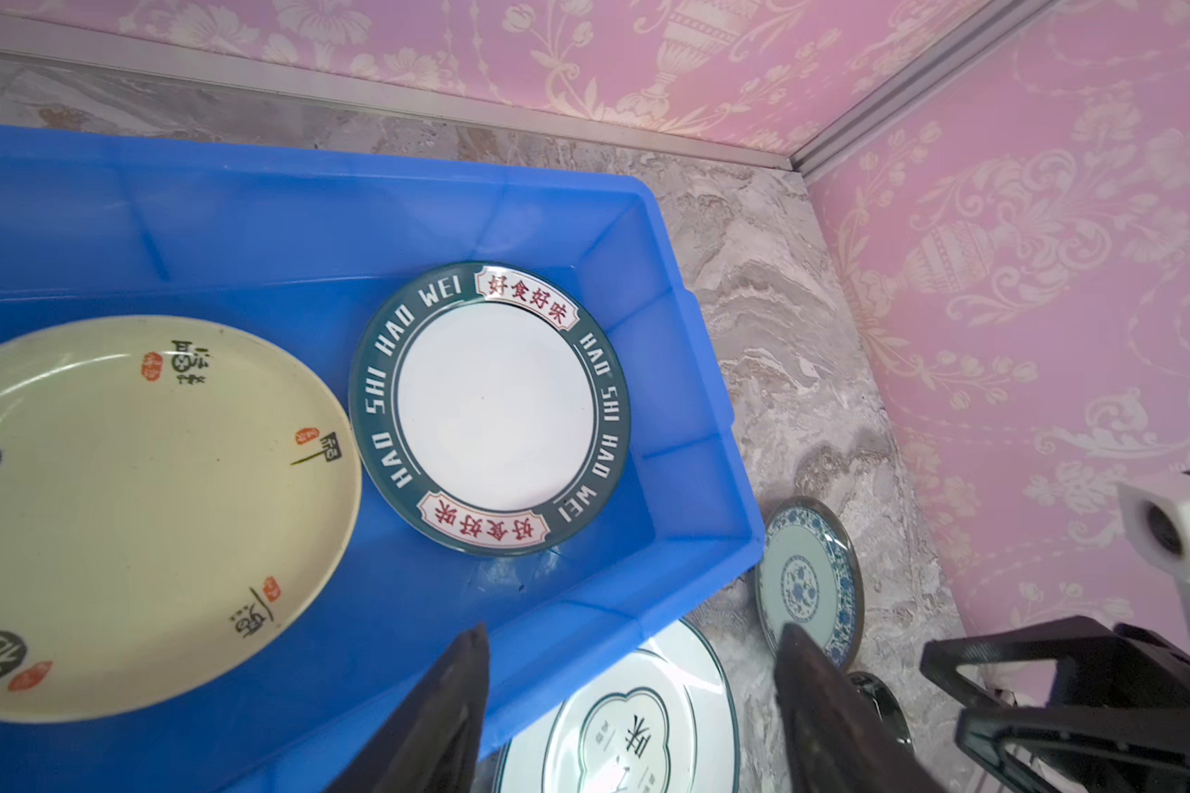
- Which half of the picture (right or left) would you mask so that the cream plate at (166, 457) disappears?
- left
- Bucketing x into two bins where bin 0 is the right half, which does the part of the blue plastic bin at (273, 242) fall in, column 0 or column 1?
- column 1
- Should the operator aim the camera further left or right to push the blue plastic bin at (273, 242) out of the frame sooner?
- right
